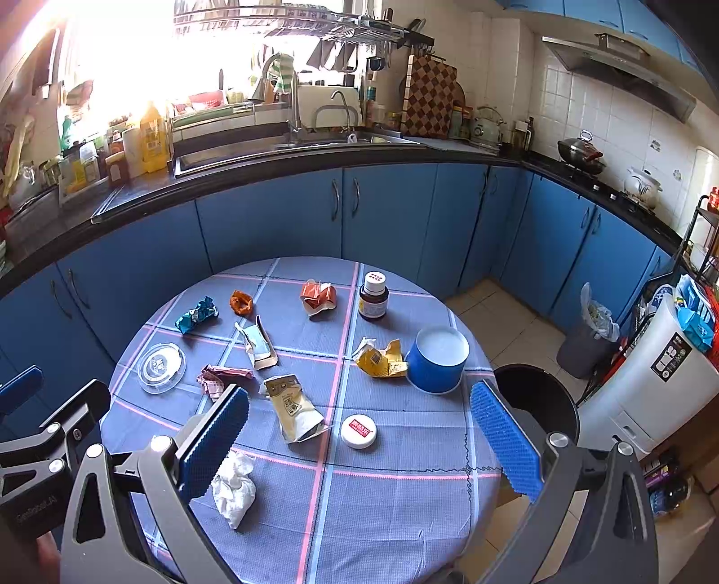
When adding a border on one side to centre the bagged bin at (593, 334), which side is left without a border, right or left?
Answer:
Left.
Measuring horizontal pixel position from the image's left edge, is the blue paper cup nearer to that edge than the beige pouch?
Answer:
No.
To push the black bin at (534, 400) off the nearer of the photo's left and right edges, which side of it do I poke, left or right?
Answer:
Left.
